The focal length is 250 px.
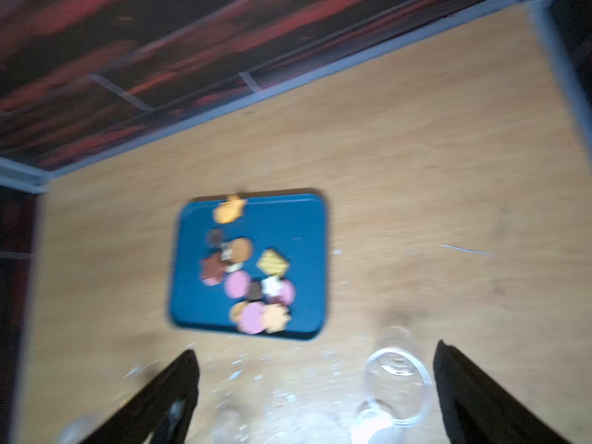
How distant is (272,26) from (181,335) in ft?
1.73

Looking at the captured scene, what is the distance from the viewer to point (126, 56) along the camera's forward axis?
440mm

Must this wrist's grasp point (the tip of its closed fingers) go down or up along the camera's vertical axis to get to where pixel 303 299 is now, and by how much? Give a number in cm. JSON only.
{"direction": "down", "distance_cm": 6.7}

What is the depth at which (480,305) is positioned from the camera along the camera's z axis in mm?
317

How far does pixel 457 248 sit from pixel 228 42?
1.569 feet

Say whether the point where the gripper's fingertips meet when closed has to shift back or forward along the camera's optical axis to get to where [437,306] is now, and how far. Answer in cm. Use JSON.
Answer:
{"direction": "forward", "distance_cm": 24.0}

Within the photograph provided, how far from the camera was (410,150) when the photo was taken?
385 mm

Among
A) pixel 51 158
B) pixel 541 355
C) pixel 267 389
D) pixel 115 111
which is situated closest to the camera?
pixel 541 355

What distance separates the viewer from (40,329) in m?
0.61

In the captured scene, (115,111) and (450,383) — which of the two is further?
(115,111)

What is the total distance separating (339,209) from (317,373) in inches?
9.43

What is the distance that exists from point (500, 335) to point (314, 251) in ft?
0.90

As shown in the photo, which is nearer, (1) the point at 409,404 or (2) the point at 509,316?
(2) the point at 509,316

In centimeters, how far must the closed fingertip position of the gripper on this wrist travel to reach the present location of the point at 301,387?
34.4

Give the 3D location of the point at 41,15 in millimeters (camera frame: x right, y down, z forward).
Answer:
(-351, -267, 371)

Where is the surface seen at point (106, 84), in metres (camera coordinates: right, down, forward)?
(-0.350, -0.239, 0.489)

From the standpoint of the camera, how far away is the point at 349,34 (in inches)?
16.84

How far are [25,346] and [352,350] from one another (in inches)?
29.70

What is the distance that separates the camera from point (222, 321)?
448mm

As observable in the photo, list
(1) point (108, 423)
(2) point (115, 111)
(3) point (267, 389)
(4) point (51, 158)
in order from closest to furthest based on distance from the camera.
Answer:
(1) point (108, 423) → (3) point (267, 389) → (2) point (115, 111) → (4) point (51, 158)

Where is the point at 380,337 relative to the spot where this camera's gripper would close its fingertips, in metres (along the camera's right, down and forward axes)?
(0.117, 0.107, 0.259)

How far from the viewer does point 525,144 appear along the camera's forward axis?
12.97 inches

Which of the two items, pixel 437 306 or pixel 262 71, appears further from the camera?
pixel 262 71

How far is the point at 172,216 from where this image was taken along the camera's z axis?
0.54 metres

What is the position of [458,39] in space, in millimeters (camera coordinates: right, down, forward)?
(271, -283, 389)

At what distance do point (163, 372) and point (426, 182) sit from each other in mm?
389

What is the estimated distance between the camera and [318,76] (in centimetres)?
47.2
